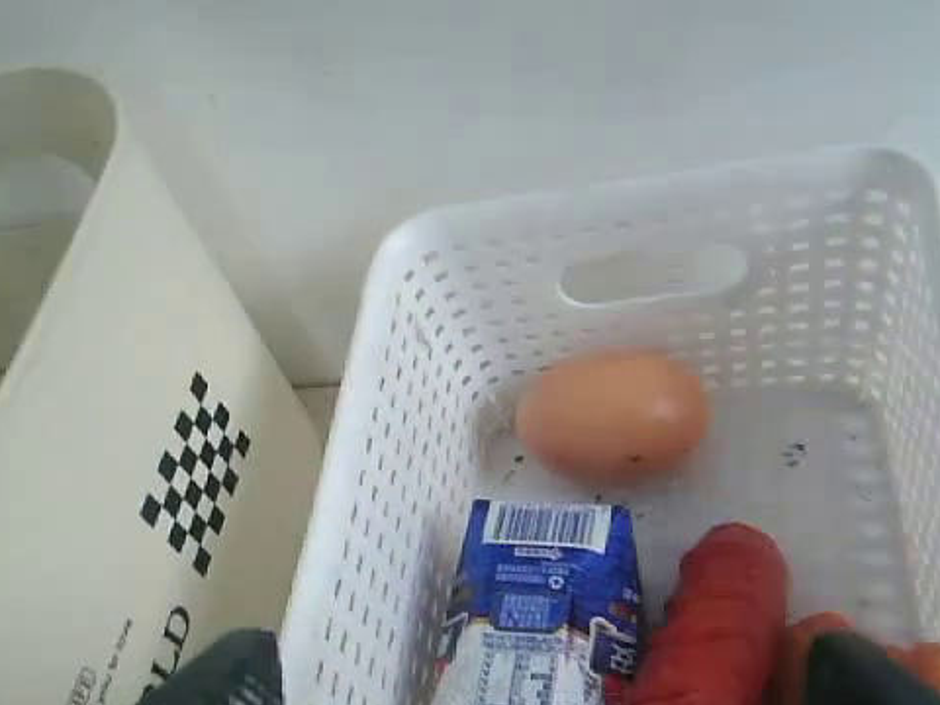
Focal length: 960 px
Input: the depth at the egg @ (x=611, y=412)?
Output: Roughly 28 centimeters
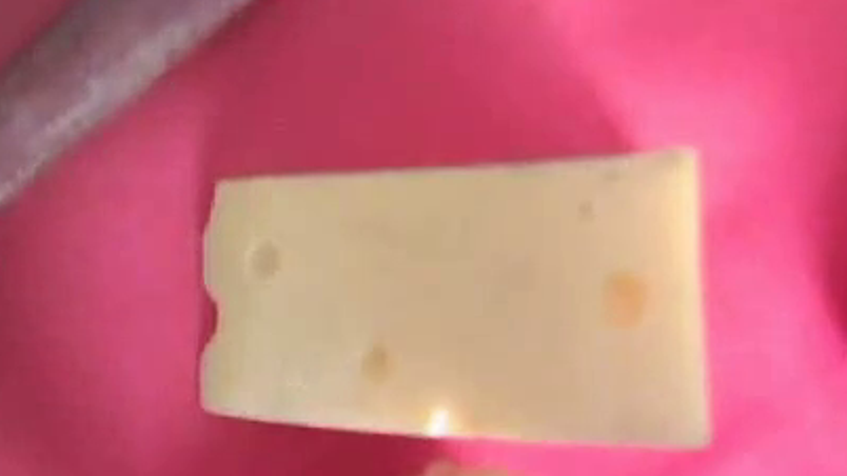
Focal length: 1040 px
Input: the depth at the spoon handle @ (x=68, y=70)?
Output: Roughly 13 centimeters
